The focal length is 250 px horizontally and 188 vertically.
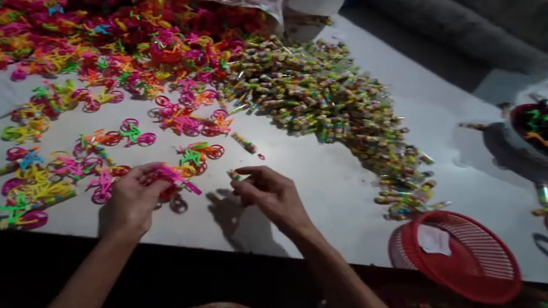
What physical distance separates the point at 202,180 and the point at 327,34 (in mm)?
672

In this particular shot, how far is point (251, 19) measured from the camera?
55.2cm

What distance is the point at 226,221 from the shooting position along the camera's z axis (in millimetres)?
380

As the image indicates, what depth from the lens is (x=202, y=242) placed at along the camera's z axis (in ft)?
1.150

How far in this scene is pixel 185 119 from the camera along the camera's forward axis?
0.409 meters

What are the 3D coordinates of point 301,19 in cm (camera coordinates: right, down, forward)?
(7.8, -53.1, 72.9)

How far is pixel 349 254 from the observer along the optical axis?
43.4cm

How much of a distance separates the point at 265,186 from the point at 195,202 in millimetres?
119

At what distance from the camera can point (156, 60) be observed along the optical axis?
455 millimetres

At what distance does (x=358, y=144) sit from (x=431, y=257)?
0.804 feet

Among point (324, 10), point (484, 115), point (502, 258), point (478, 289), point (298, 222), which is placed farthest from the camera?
point (484, 115)

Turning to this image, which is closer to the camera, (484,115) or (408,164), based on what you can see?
(408,164)

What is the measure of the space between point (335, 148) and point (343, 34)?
0.511 meters

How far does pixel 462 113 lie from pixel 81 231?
82.5cm

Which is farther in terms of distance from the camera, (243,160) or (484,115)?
(484,115)

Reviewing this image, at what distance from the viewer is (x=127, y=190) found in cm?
27.2

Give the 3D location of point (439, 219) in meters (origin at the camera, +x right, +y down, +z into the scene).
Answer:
(0.245, 0.132, 0.496)

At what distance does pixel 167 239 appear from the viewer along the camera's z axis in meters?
0.329

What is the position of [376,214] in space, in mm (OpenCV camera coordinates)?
(154, 126, 480)

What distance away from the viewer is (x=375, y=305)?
0.316 metres

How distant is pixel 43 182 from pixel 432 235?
1.999 feet

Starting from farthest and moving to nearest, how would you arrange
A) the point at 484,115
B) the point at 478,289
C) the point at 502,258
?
the point at 484,115
the point at 502,258
the point at 478,289

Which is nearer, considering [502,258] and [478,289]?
[478,289]
